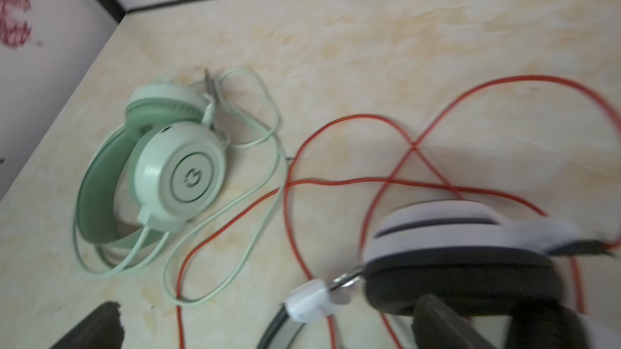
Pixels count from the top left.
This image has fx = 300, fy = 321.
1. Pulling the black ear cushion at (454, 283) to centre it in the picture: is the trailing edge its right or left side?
right
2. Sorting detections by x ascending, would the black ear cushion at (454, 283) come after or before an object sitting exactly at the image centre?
after
